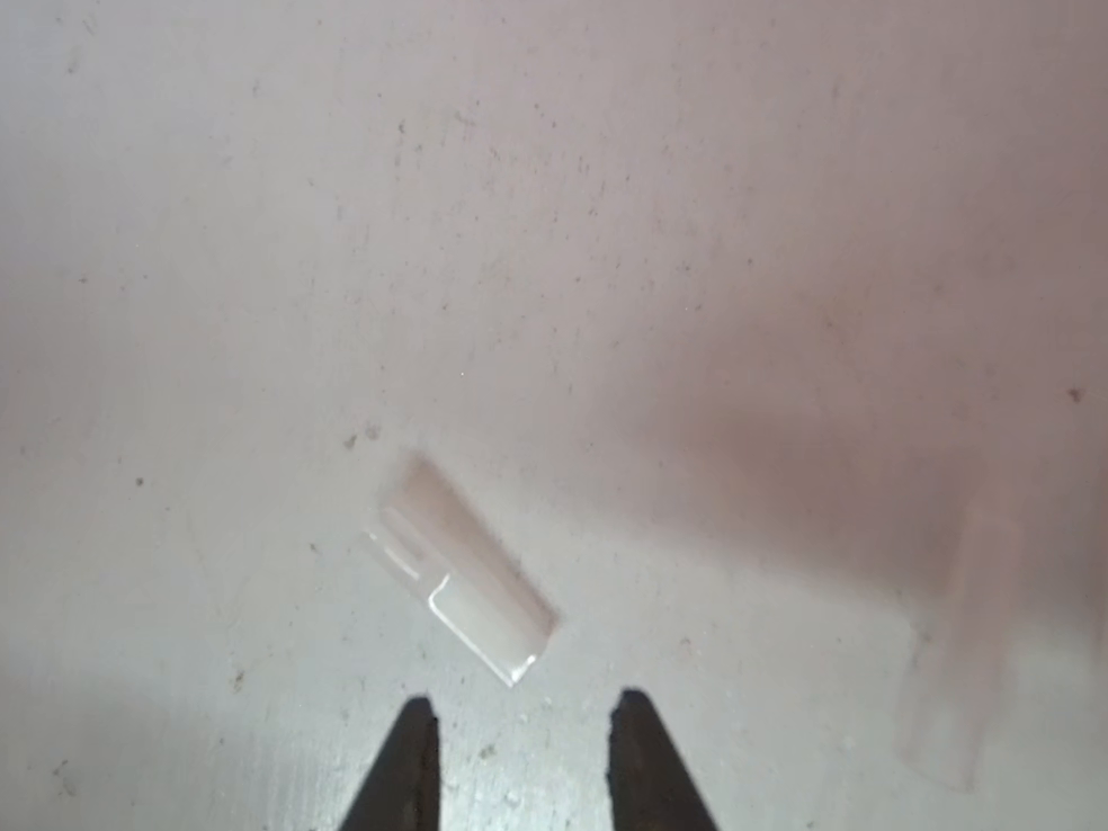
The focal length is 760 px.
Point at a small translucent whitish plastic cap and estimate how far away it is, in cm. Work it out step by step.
Pixel: (463, 568)
Edges: (386, 484), (538, 660)
Apparent span = √((538 − 386)² + (660 − 484)²) = 233 px
Actual span ≈ 4.5 cm
Depth = focal length × actual span / apparent span = 760 × 4.5 / 233 = 14.7 cm
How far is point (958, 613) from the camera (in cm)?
13.2
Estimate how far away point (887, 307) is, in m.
0.137
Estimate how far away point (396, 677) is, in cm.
15.7
